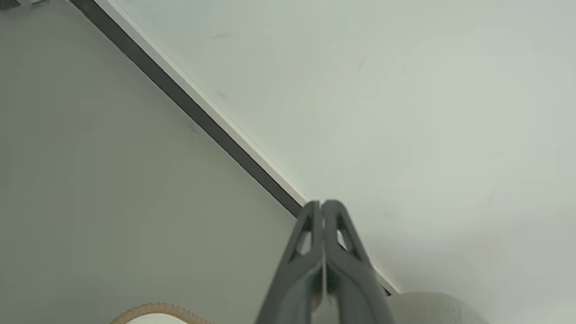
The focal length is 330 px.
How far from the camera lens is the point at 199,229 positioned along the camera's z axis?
641 millimetres

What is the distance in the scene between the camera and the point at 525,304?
2.861ft

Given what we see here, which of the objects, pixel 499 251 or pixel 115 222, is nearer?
pixel 115 222

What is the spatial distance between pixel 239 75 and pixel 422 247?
0.627m

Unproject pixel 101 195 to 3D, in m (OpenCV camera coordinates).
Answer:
(-0.292, 0.054, 0.537)

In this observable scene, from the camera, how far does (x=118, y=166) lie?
0.583 m

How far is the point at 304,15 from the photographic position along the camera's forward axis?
593 mm

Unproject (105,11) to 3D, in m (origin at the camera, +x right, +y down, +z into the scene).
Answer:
(-0.343, -0.283, 0.658)

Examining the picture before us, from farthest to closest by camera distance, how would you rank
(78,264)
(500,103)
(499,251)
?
(499,251) → (500,103) → (78,264)

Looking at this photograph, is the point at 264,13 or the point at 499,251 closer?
the point at 264,13

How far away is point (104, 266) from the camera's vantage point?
48.8 centimetres

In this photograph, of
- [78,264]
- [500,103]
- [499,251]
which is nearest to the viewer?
[78,264]

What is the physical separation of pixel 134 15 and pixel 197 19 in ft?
0.419

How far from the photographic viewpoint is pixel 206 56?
0.680 metres

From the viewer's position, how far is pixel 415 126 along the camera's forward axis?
0.657 metres

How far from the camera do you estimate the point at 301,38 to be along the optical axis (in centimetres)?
61.6

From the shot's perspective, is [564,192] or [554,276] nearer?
[564,192]

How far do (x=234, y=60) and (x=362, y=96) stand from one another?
260 mm

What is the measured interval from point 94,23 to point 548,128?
2.980ft

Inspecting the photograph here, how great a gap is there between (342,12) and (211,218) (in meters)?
0.457

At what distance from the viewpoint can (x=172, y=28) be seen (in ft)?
2.174

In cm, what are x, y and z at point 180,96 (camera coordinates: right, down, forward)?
(-23.0, -14.0, 73.9)

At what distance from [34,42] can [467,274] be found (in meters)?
1.088
